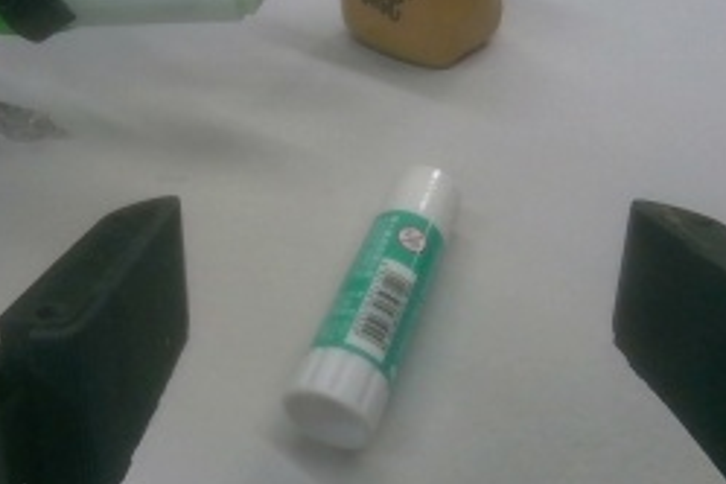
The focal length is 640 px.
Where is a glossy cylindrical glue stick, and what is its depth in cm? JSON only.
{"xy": [336, 395], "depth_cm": 15.8}
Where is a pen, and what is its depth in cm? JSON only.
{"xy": [18, 123], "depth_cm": 29.5}
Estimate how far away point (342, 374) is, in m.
0.16
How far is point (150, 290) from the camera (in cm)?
8.3
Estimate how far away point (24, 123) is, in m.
0.29
